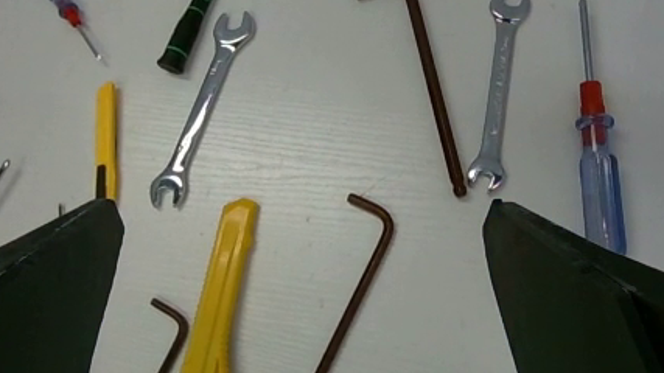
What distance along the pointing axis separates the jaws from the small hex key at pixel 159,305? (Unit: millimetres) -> 83
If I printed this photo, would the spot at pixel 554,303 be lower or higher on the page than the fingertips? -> lower
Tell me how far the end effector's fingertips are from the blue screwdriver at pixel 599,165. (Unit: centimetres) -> 24.3
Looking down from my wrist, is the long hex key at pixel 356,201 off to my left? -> no
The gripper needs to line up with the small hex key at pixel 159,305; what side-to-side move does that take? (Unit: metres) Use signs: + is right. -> -0.086
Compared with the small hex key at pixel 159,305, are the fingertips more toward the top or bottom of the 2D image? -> top
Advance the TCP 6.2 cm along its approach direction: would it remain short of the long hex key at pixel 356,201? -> yes
